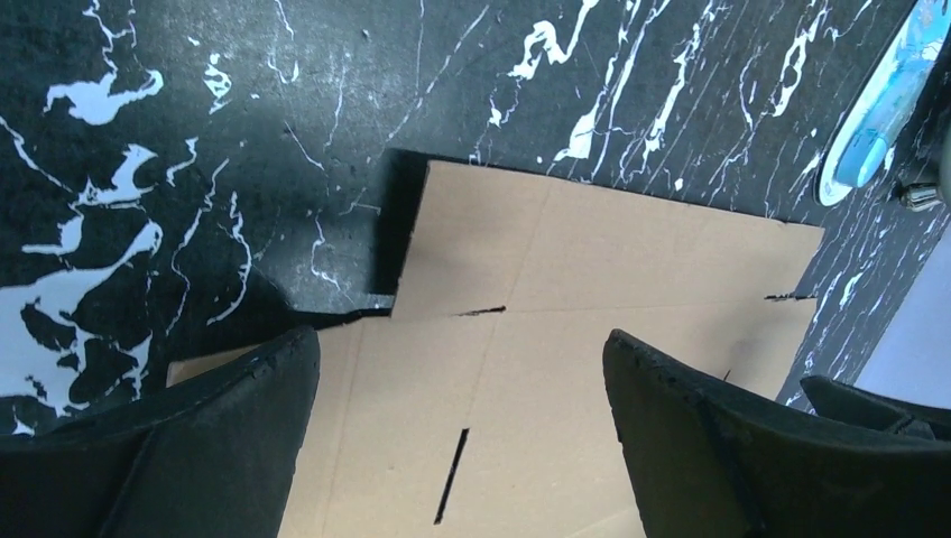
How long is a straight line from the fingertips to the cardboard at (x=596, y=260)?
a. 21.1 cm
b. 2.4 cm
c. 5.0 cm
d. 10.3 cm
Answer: d
